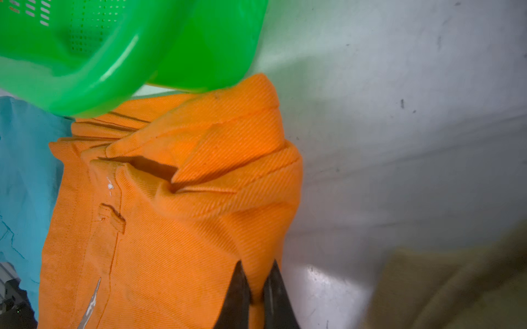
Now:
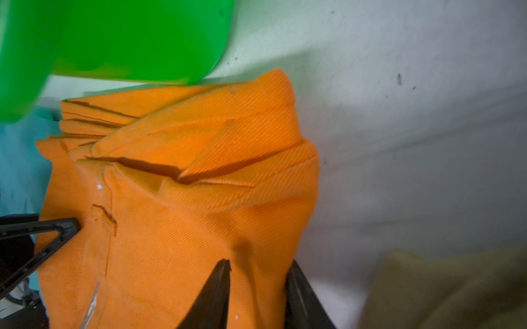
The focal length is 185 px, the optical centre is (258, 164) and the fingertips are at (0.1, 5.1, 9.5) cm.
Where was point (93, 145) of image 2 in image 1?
[107, 147]
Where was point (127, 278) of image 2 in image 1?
[133, 275]
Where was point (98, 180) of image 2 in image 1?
[109, 179]
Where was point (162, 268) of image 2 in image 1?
[165, 267]
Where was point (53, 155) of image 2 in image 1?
[65, 156]
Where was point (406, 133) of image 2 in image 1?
[407, 148]
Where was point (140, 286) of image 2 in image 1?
[145, 282]
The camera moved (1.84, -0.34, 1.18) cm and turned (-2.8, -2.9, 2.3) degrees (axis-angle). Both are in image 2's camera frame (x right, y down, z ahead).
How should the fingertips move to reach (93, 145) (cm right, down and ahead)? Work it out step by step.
Match in image 1: (107, 147)
Lens distortion: small
Without the rotation = (107, 147) rotated by (2.8, 2.9, -2.3) degrees = (121, 144)
Shift in x = 121 - 93 = 28 px
Pixels from centre = 121 - 258 = -137 px
Depth = (focal length * move right - pixels from centre * move ahead) / shift = (185 * 1.84 - (-137) * 1.18) / 28 = (340.4 - (-161.66)) / 28 = 502.06 / 28 = 17.9 cm
Right of the camera = (x - centre x) * depth / focal length = (93 - 258) * 17.9 / 185 = -16.0 cm
Down from the camera = (y - centre y) * depth / focal length = (145 - 164) * 17.9 / 185 = -1.8 cm
From the fingertips = (right, down, depth) - fingertips = (-16.0, -1.8, 17.9) - (0.1, 5.1, 9.5) = (-16.1, -6.9, 8.4) cm
Would closing now pinch that exact spot? no
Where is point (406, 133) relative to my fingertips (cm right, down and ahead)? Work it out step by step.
Match in image 1: (407, 148)
Lens distortion: small
Without the rotation = (407, 148) rotated by (2.8, 2.9, -2.3) degrees = (423, 131)
Shift in x = 423 - 406 = 17 px
Pixels from centre = 423 - 258 = 165 px
Depth = (focal length * move right - pixels from centre * move ahead) / shift = (185 * 1.84 - 165 * 1.18) / 17 = (340.4 - 194.7) / 17 = 145.7 / 17 = 8.6 cm
Right of the camera = (x - centre x) * depth / focal length = (406 - 258) * 8.6 / 185 = 6.9 cm
Down from the camera = (y - centre y) * depth / focal length = (133 - 164) * 8.6 / 185 = -1.4 cm
From the fingertips = (right, down, depth) - fingertips = (6.9, -1.4, 8.6) - (0.1, 5.1, 9.5) = (6.8, -6.5, -0.9) cm
Would closing now pinch that exact spot? no
